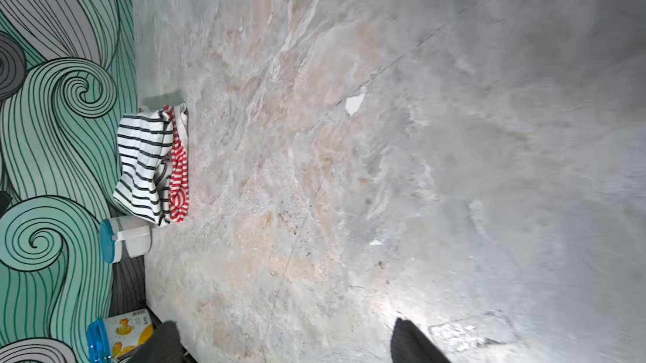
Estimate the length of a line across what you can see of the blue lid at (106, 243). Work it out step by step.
Real size ≈ 8.5 cm
Edge pixels: (105, 219), (108, 263)
Size in the image = √((108 - 105)² + (263 - 219)²) = 44 px
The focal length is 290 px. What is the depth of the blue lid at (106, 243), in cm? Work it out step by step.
Distance = focal length × real size / size in the image = 290 × 8.5 / 44 = 56.0 cm
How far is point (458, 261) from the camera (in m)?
0.20
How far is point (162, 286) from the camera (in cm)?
61.1
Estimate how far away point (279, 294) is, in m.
0.34
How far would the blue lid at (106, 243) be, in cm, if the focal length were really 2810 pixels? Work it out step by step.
Distance = focal length × real size / size in the image = 2810 × 8.5 / 44 = 542.8 cm
